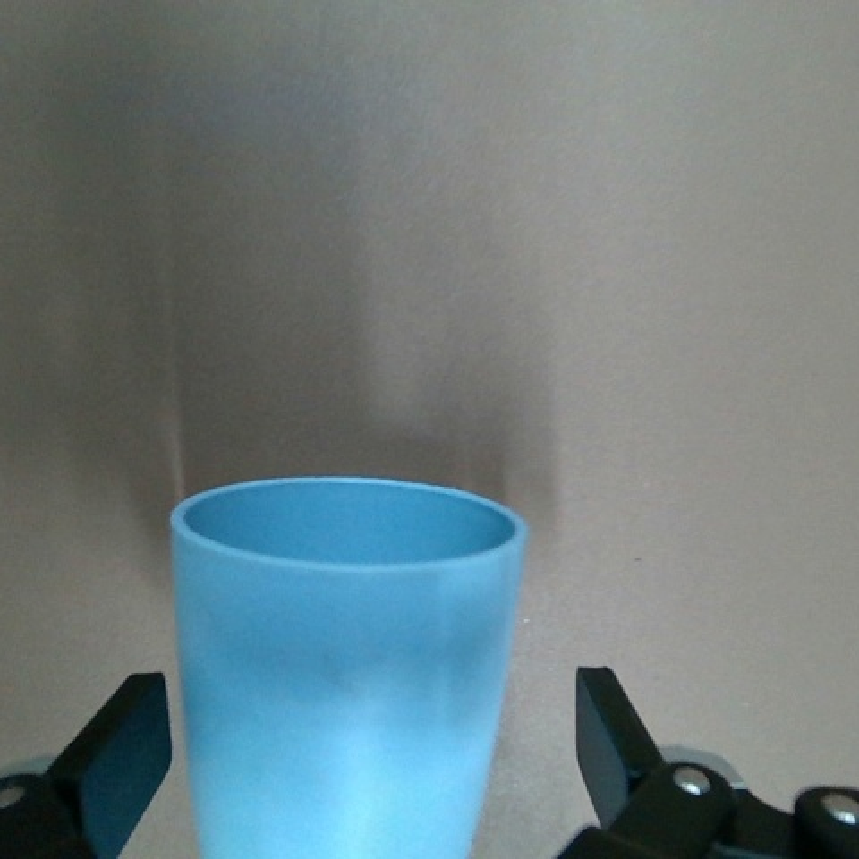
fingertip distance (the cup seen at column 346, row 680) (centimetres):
4.2
